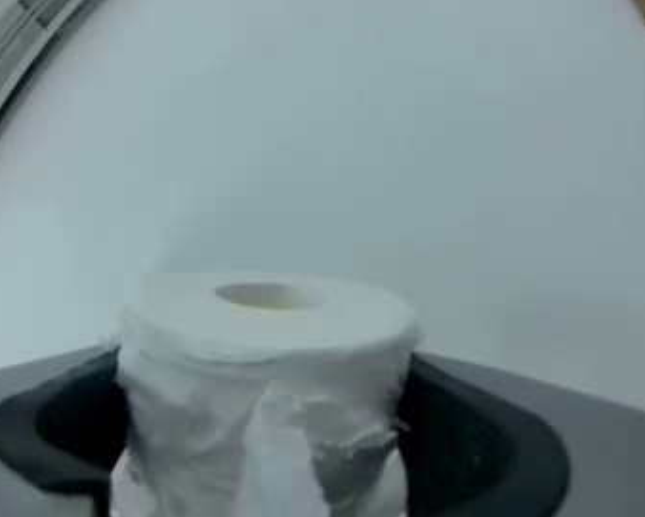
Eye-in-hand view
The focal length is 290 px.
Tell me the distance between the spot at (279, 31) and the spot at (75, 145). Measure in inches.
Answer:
Roughly 20.8 inches.
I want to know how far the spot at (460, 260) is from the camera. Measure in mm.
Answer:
The spot at (460, 260) sits about 267 millimeters away.
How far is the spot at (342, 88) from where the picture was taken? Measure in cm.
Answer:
Looks like 34.4 centimeters.
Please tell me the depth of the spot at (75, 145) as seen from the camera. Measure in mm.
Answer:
Approximately 477 millimeters.
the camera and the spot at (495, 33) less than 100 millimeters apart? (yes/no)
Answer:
no
